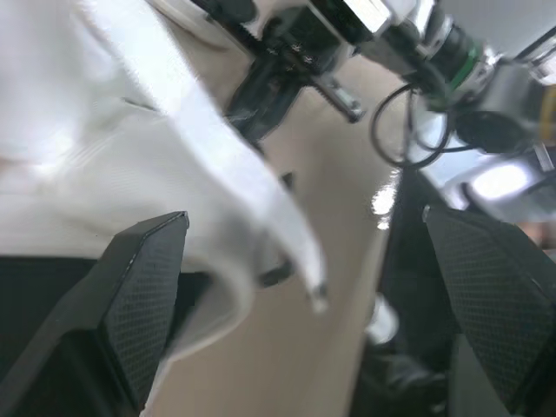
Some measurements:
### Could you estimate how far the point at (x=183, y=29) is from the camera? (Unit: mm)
roughly 291 mm

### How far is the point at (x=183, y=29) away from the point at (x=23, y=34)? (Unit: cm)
roughly 18.4 cm

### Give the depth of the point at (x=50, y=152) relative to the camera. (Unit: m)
roughly 0.148 m

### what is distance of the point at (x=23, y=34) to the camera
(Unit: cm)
roughly 13.0 cm

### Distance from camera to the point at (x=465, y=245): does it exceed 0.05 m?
yes

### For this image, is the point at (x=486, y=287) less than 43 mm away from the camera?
no

